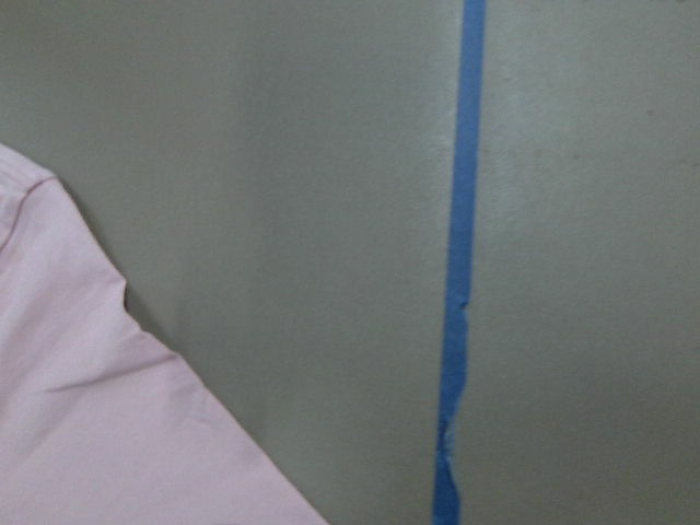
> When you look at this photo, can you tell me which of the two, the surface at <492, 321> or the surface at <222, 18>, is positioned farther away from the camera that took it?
the surface at <222, 18>
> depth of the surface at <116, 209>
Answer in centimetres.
23.1 cm
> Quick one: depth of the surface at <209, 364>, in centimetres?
20.9 cm
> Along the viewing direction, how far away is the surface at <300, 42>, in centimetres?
24.4 cm
